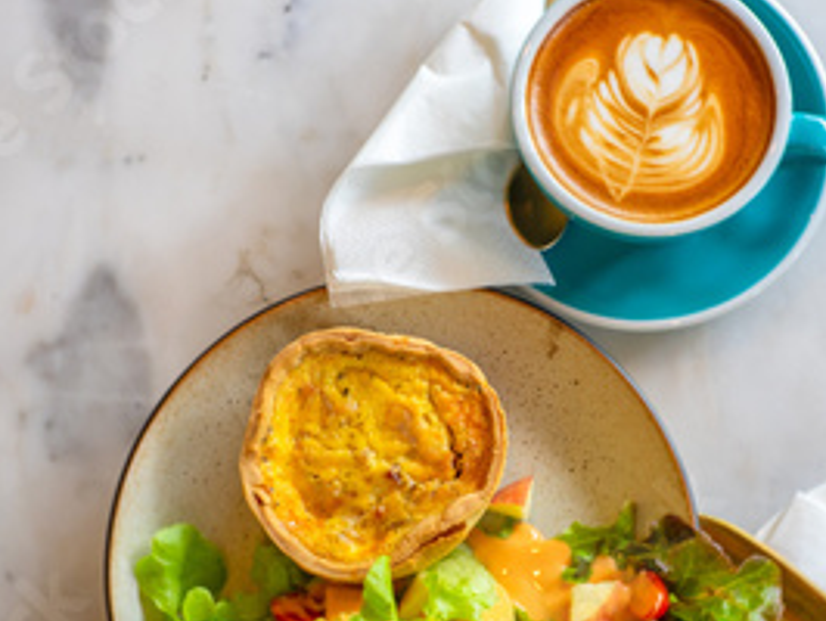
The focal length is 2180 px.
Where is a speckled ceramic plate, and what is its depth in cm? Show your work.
Pixel: (489, 330)
Edge pixels: (128, 467), (638, 398)
Size in pixels = √((638 - 128)² + (467 - 398)²) = 515 px
True size ≈ 19.4 cm
Distance = focal length · true size / size in pixels = 2180 · 19.4 / 515 = 82.1 cm
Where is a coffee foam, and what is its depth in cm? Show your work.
Pixel: (650, 104)
Edge pixels: (529, 72), (771, 135)
Size in pixels = √((771 - 529)² + (135 - 72)²) = 250 px
True size ≈ 9.5 cm
Distance = focal length · true size / size in pixels = 2180 · 9.5 / 250 = 82.8 cm
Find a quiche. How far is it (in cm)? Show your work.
Pixel: (371, 451)
Edge pixels: (243, 482), (504, 420)
Size in pixels = √((504 - 243)² + (482 - 420)²) = 268 px
True size ≈ 10.0 cm
Distance = focal length · true size / size in pixels = 2180 · 10.0 / 268 = 81.3 cm
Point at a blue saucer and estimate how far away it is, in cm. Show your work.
Pixel: (715, 249)
Edge pixels: (644, 330), (784, 13)
Size in pixels = √((784 - 644)² + (330 - 13)²) = 347 px
True size ≈ 13.4 cm
Distance = focal length · true size / size in pixels = 2180 · 13.4 / 347 = 84.2 cm
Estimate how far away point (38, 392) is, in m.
0.845
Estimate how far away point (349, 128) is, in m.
0.866
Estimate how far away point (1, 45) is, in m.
0.848
